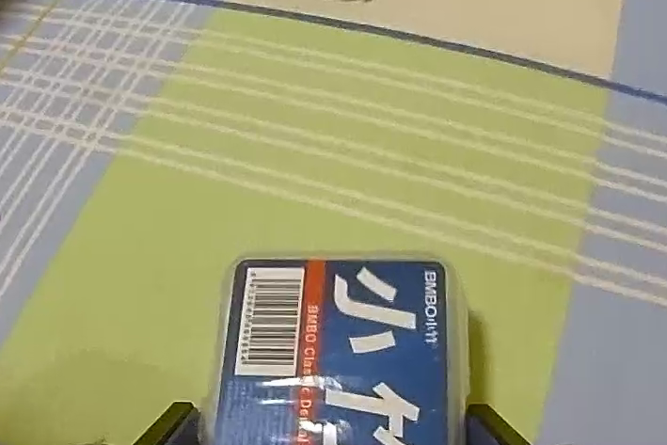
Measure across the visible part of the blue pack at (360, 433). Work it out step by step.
Actual span ≈ 4.7 cm
Edges: (207, 433), (460, 433)
Span in pixels = 460 − 207 = 253 px
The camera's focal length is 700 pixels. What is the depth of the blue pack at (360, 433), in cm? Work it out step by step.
Depth = focal length × actual span / span in pixels = 700 × 4.7 / 253 = 13.0 cm
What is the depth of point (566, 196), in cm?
20.3
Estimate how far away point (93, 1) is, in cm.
26.6
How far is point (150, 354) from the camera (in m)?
0.189
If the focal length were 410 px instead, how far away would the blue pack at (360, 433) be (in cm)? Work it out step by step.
Depth = focal length × actual span / span in pixels = 410 × 4.7 / 253 = 7.6 cm
